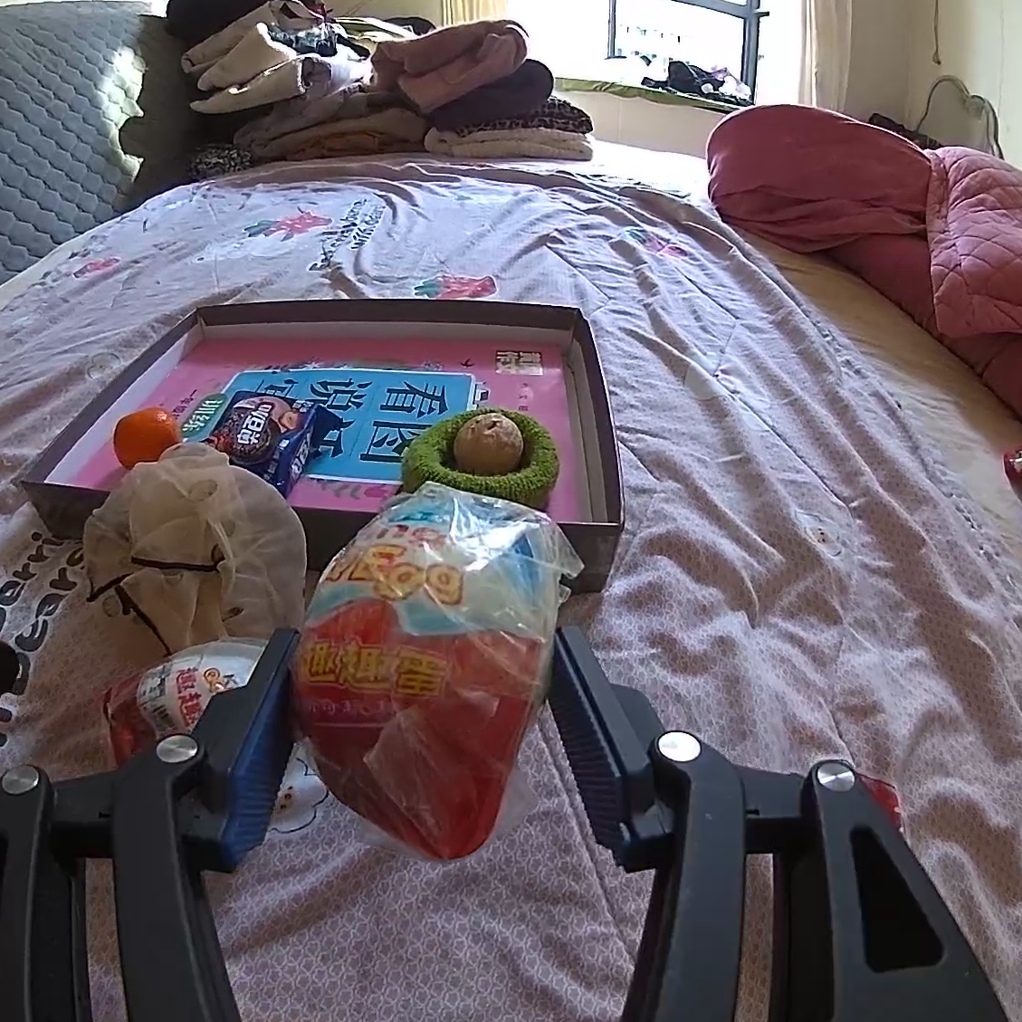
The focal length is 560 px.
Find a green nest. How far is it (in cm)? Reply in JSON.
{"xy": [427, 457], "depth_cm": 25.3}
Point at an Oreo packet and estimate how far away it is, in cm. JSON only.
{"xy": [266, 433], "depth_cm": 26.6}
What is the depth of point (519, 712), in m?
0.088
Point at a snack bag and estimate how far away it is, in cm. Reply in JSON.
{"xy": [423, 657], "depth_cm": 8.7}
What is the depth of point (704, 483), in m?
0.264
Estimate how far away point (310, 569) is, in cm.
23.8
